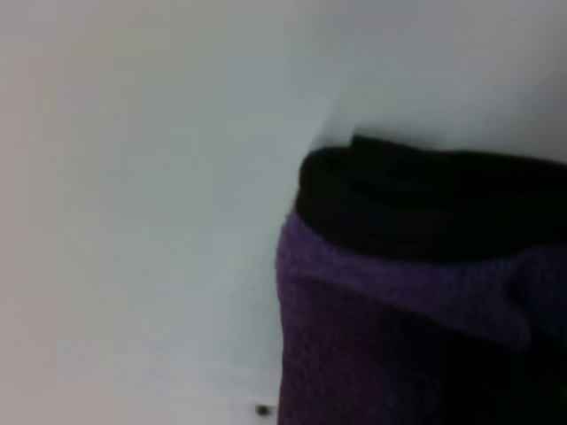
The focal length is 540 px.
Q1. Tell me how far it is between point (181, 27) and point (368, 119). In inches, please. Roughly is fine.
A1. About 2 in.

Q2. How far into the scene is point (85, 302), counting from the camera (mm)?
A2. The depth is 147 mm.

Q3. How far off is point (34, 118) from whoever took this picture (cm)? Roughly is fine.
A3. It's 13 cm away.

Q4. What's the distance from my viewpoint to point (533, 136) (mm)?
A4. Approximately 116 mm.

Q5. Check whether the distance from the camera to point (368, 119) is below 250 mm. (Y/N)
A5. Y.

